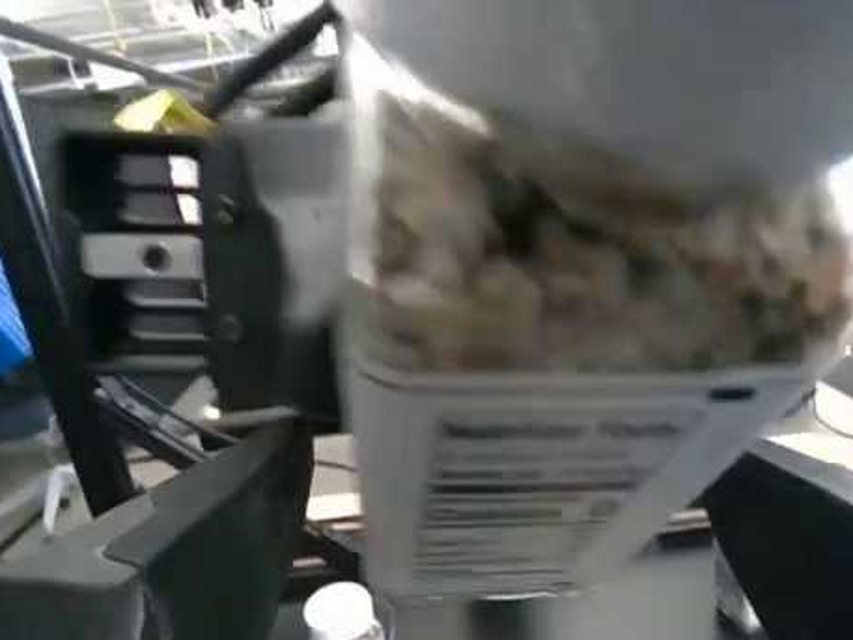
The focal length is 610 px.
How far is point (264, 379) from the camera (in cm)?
11.9
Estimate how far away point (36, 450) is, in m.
2.890
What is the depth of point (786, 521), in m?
0.081
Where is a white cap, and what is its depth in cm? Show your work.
Position in the image: (340, 614)
Endpoints: (306, 624), (372, 602)
Size in pixels = √((372 - 306)² + (624 - 602)²) = 70 px
Real size ≈ 4.7 cm
Depth = focal length · real size / size in pixels = 610 · 4.7 / 70 = 41.0 cm
